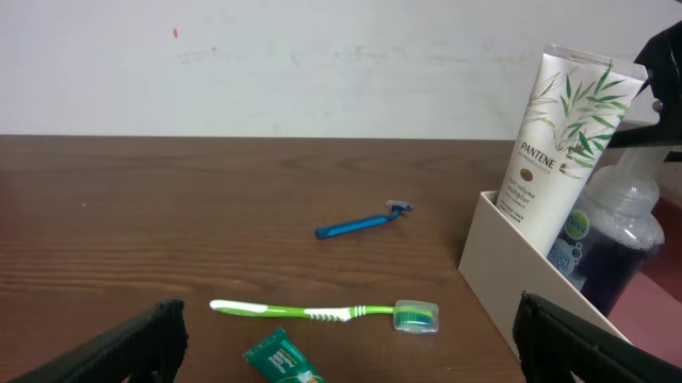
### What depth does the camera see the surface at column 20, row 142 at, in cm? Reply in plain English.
From the lens, the surface at column 20, row 142 is about 56.1 cm away.

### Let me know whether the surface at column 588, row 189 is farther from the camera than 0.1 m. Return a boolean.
True

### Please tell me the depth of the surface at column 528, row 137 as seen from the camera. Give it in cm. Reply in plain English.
The camera is separated from the surface at column 528, row 137 by 24.7 cm.

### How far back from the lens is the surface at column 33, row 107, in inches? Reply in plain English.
Looking through the camera, the surface at column 33, row 107 is about 22.0 in away.

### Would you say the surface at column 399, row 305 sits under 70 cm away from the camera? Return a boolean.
True

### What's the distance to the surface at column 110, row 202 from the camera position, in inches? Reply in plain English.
The estimated depth of the surface at column 110, row 202 from the camera is 16.9 in.

